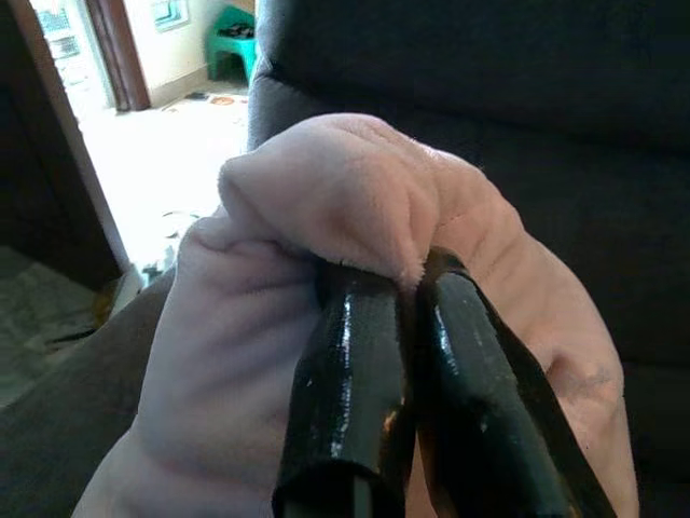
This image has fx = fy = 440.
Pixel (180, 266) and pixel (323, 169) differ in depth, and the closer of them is pixel (323, 169).
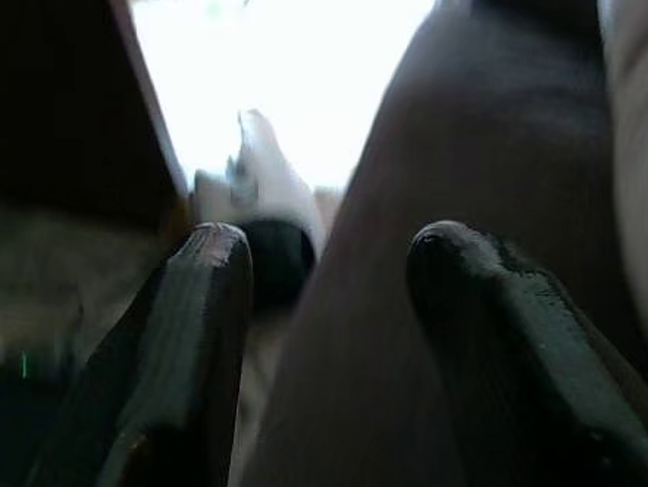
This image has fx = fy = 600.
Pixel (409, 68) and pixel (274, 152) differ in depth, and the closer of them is pixel (409, 68).
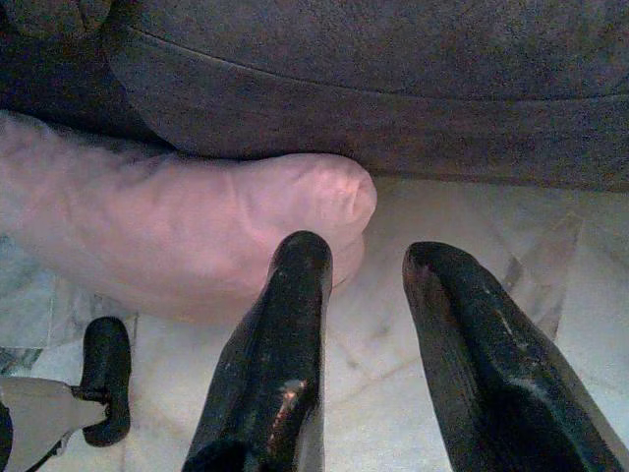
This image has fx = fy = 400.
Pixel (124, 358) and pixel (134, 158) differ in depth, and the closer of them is pixel (134, 158).
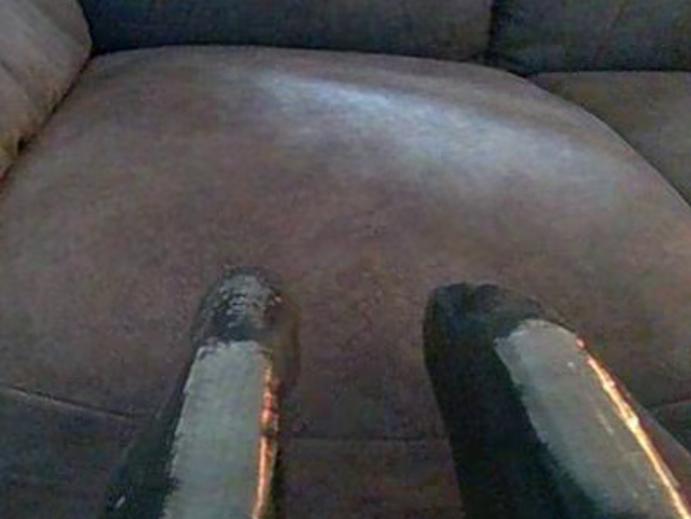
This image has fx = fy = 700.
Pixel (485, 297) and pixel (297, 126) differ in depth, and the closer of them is pixel (485, 297).
